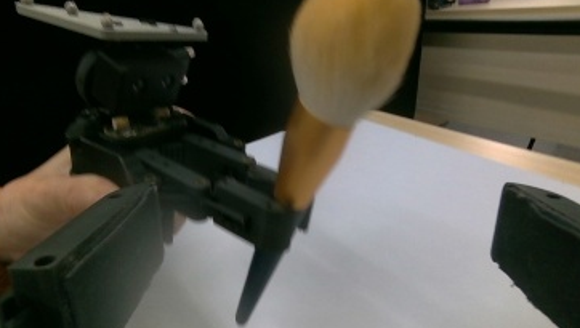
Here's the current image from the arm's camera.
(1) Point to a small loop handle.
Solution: There isn't a small loop handle in this view.
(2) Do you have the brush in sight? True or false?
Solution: true
